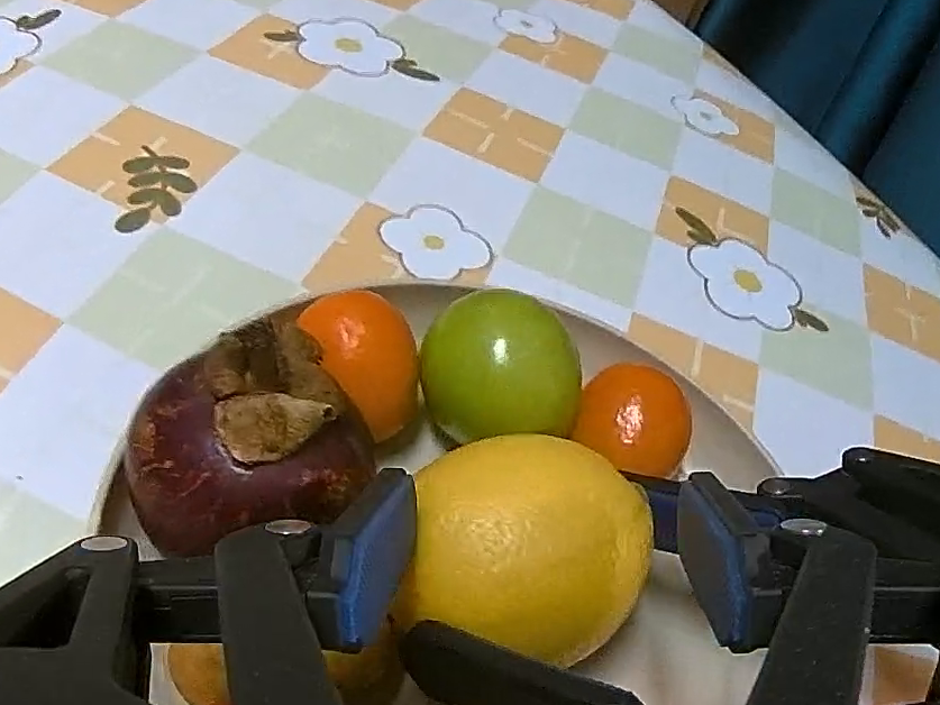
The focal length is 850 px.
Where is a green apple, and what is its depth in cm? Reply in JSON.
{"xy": [500, 365], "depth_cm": 20.6}
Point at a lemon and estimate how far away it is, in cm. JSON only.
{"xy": [531, 558], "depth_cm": 13.7}
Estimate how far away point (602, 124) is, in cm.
39.5
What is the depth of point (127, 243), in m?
0.238
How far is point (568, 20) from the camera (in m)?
0.478
